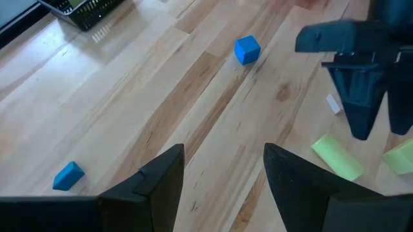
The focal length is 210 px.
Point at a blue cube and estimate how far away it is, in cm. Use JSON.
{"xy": [246, 49], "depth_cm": 33.2}
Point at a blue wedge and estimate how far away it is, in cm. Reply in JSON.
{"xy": [68, 175], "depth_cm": 26.3}
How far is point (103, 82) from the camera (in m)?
0.346
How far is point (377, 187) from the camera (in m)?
0.272
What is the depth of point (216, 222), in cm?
25.8
